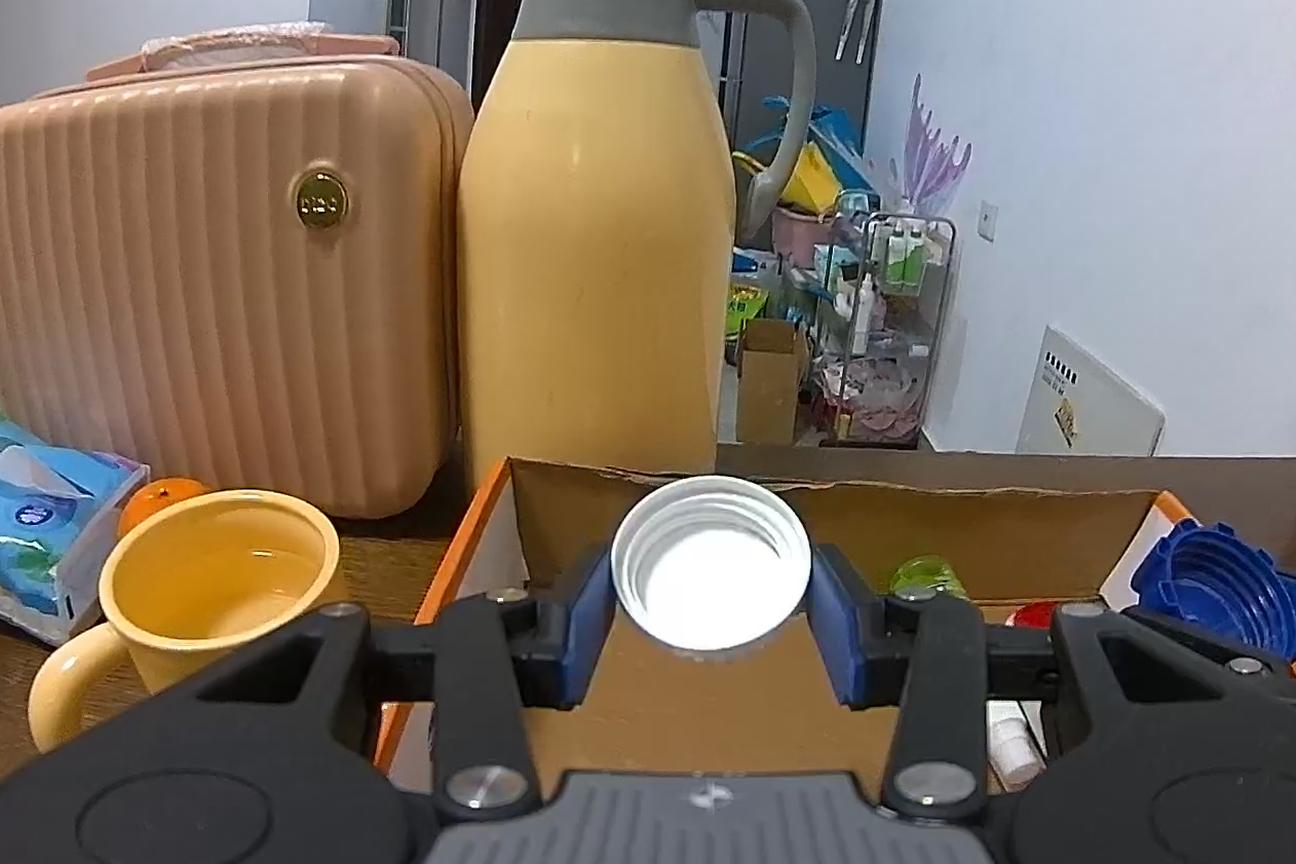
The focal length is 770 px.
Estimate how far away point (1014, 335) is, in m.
1.59
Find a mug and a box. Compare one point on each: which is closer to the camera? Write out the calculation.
Mug: at (223, 567), depth ~ 25.6 cm
Box: at (770, 344), depth ~ 214.8 cm
Comparison: 25.6 < 214.8
Answer: mug
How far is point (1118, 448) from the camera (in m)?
1.14
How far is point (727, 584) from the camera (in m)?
0.15
